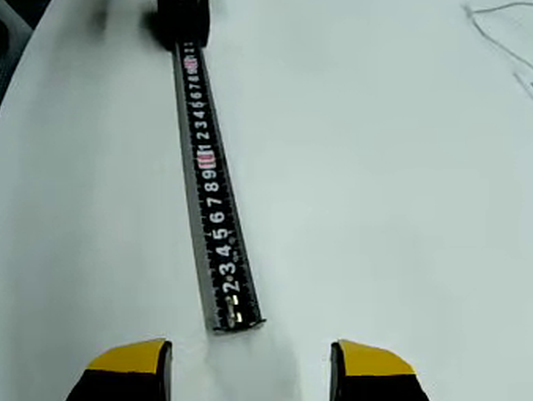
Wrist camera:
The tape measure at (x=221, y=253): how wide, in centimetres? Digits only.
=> 2.5
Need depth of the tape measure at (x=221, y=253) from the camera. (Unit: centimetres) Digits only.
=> 17.0
